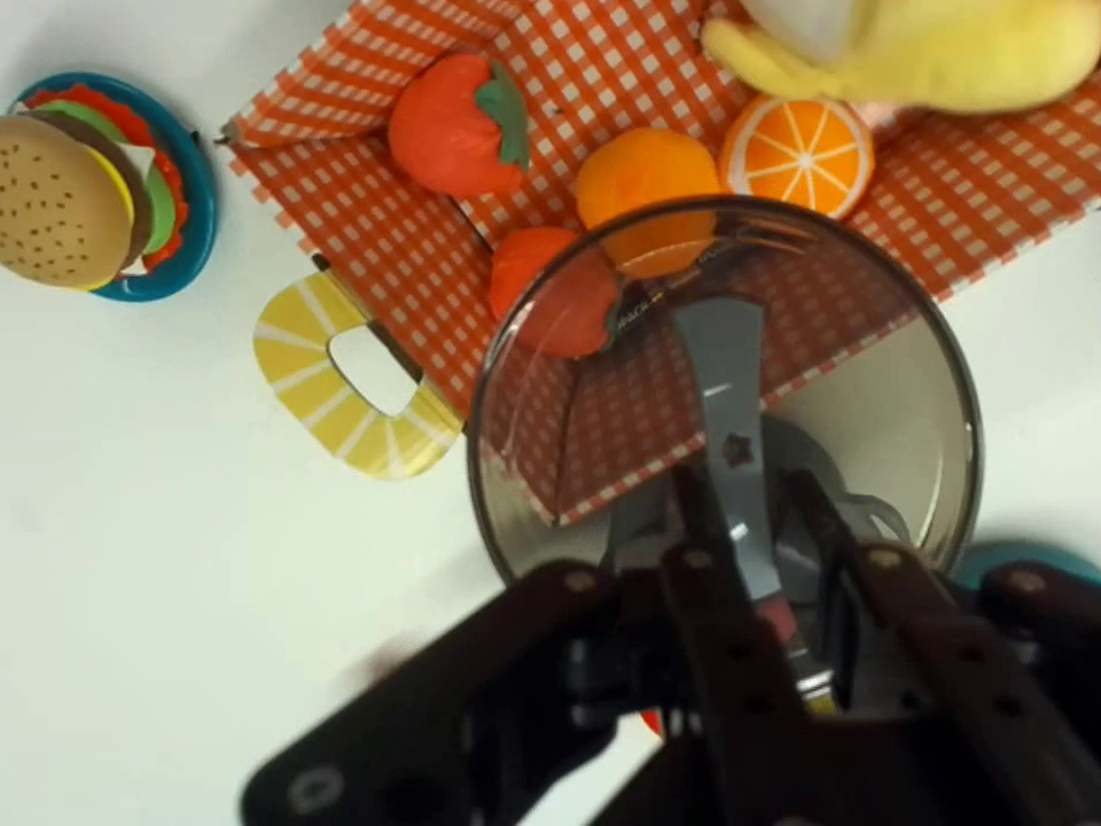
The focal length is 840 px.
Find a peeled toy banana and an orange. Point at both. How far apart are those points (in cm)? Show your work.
Peeled toy banana: at (963, 55), depth ≈ 25.7 cm
Orange: at (795, 158), depth ≈ 29.6 cm
Difference across the image ≈ 4.6 cm
Depth difference = 29.6 − 25.7 = 3.9 cm
Distance = √(difference across the image² + depth difference²) = √(4.6² + 3.9²) = 6.0 cm
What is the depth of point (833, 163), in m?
0.296
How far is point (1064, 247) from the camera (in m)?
0.350
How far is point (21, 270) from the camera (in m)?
0.327
